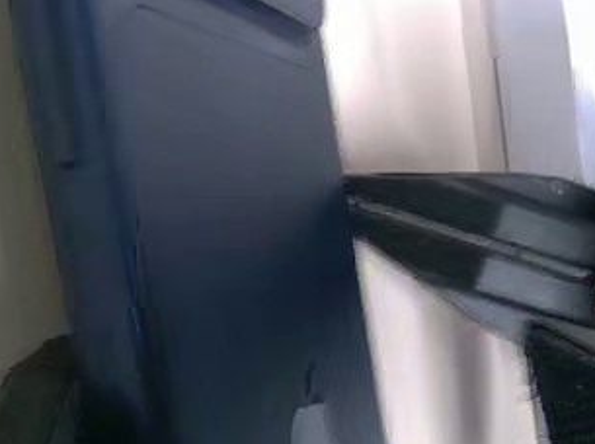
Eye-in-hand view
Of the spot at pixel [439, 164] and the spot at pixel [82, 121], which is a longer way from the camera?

spot at pixel [439, 164]

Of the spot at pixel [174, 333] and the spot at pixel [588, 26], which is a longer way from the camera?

spot at pixel [588, 26]

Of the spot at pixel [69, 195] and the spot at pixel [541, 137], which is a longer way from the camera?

spot at pixel [541, 137]

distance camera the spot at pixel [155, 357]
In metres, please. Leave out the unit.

0.075

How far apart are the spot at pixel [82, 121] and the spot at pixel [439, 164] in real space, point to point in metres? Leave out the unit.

0.116

